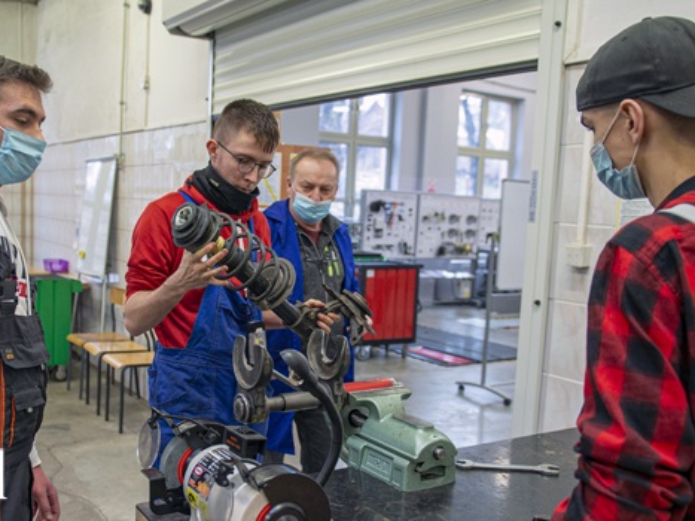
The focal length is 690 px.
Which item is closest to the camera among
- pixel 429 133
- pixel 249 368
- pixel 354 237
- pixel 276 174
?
pixel 249 368

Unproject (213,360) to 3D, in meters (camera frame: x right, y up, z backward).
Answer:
(-0.34, -0.25, -1.70)

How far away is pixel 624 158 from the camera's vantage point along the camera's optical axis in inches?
39.3

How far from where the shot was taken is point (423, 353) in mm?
6874

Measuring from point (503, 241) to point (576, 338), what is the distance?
104 inches

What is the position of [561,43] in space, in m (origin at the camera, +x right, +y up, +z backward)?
(0.70, 0.71, -2.29)

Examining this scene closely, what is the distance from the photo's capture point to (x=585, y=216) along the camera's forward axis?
7.39 feet

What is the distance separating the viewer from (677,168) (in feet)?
3.09

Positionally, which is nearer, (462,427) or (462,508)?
(462,508)

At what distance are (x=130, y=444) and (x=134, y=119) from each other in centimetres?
240

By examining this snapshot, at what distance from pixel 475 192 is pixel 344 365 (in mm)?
9367

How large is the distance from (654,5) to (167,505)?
1.88 metres

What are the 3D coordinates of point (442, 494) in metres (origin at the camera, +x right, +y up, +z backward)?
(0.20, -0.51, -1.50)

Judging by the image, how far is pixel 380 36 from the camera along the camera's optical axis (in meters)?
3.05

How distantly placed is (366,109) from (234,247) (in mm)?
8139

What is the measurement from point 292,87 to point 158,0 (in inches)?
68.7

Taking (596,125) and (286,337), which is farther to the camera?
(286,337)

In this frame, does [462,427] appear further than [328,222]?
Yes

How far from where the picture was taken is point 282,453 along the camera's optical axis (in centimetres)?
227

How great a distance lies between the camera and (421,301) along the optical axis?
9.89 meters

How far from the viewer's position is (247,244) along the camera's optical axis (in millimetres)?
1530

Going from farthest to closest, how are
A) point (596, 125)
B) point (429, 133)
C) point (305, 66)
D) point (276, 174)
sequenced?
point (429, 133) → point (276, 174) → point (305, 66) → point (596, 125)

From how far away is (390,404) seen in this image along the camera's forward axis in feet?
5.49
